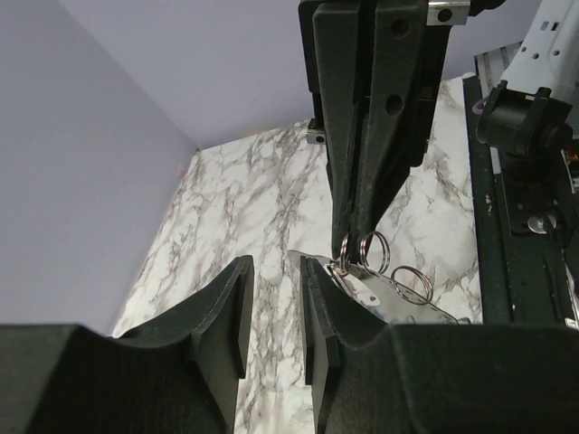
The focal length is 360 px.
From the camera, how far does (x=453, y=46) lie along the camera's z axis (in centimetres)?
67.2

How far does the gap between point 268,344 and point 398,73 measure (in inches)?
18.54

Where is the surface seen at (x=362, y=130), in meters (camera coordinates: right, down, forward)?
(0.036, -0.046, 0.181)

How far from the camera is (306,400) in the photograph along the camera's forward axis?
469 mm

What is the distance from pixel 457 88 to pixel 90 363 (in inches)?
29.82

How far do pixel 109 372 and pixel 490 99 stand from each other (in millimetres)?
486

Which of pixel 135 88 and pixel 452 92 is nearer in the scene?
pixel 452 92

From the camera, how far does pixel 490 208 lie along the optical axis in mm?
504

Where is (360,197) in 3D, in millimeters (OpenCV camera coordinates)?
(34, -12, 180)

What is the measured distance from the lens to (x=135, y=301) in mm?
769

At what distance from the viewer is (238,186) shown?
0.824 metres

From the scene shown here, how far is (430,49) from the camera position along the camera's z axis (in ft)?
0.596

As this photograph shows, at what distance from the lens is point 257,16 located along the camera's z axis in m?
0.698

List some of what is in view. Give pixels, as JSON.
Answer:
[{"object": "keyring", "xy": [373, 250]}]

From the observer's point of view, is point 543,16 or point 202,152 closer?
point 543,16

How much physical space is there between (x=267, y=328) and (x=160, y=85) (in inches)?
26.33

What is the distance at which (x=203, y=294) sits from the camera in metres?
0.100

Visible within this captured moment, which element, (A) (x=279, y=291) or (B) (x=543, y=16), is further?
(A) (x=279, y=291)
